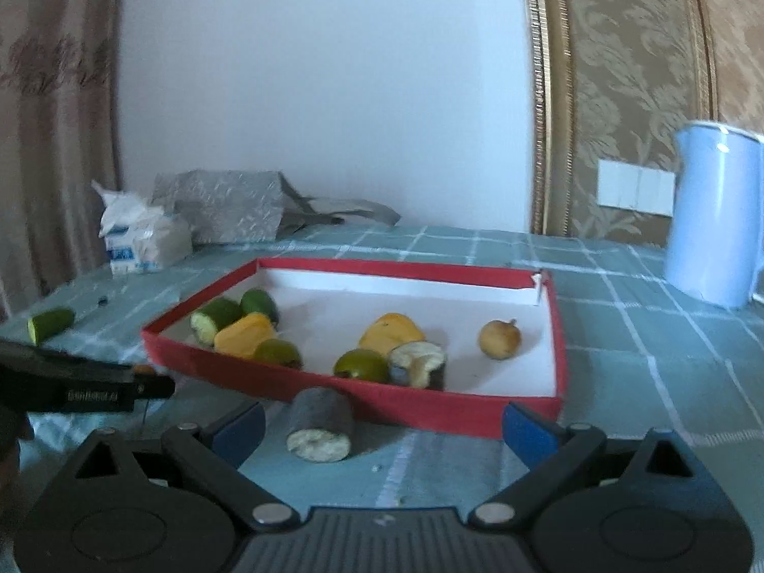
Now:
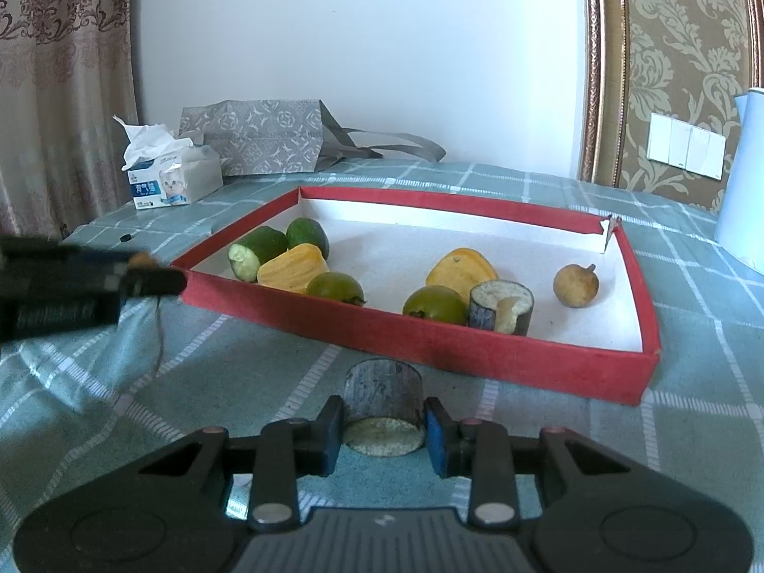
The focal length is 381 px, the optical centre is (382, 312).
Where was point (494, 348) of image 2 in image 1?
[406, 400]
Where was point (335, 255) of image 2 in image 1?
[284, 322]
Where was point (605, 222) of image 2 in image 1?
[536, 276]
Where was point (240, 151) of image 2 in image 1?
[208, 219]
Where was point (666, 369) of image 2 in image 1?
[587, 409]
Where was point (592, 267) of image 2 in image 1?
[513, 321]
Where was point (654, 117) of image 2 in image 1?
[603, 163]
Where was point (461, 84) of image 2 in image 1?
[416, 147]
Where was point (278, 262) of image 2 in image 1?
[233, 329]
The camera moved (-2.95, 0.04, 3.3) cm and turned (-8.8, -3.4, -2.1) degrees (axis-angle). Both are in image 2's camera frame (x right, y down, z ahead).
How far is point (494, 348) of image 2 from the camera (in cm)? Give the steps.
In image 1: (406, 400)
Lens distortion: small
With the camera's turn undone = (406, 400) rotated by (8.8, 3.4, 2.1) degrees = (426, 342)
Shift in x = 426 - 494 = -68 px
Pixels from centre = 426 - 382 = 44 px
Depth = (focal length * move right - pixels from centre * move ahead) / shift = (381 * (-2.95) - 44 * 3.3) / (-68) = (-1123.95 - 145.2) / (-68) = -1269.15 / (-68) = 18.7 cm
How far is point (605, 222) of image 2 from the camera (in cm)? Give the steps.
In image 1: (536, 276)
Lens distortion: too large to triangulate
Estimated depth ~ 29.0 cm
